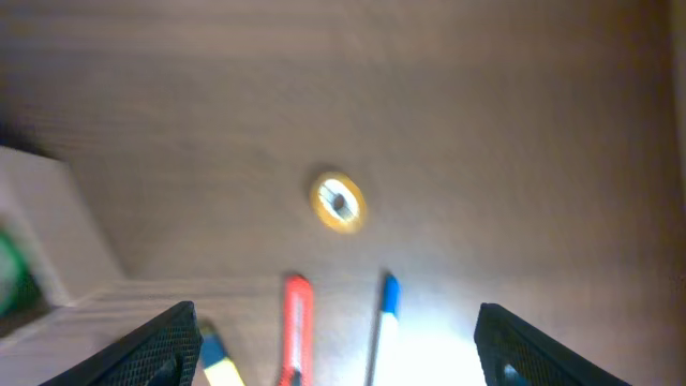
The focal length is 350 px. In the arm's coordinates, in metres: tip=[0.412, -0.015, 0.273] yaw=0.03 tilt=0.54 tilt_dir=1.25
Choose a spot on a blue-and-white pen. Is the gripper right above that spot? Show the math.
Blue-and-white pen: pixel (384, 369)
Going straight down, the gripper lands at: (288, 243)
Error right in the picture ~ 0.104 m
Error up in the picture ~ -0.136 m
Picture right, in the arm's axes = (cos(yaw), sin(yaw)) = (cos(0.03), sin(0.03)) = (1.000, 0.030)
Picture up, in the arm's axes = (-sin(yaw), cos(yaw)) = (-0.030, 1.000)
Move = error right * picture right + error up * picture up = 0.104 * (1.000, 0.030) + (-0.136) * (-0.030, 1.000) = (0.108, -0.133) m
Target = tip + move = (0.412, -0.015) + (0.108, -0.133) = (0.520, -0.148) m
Distance to move = sqrt(0.108**2 + (-0.133)**2) = 0.171 m
Lined up (within 0.02 m)? 0.171 >= 0.02, so no
